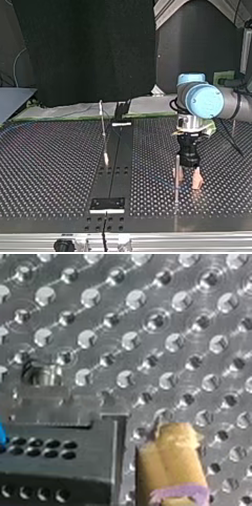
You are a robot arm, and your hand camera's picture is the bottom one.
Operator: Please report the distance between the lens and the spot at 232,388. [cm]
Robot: 27.7
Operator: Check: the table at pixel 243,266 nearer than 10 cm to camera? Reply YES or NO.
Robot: NO.
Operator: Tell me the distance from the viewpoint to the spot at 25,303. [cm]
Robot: 24.2
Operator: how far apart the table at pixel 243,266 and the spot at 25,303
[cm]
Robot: 9.5
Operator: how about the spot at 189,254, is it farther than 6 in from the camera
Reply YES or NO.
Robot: YES.
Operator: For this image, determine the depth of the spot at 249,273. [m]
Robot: 0.250
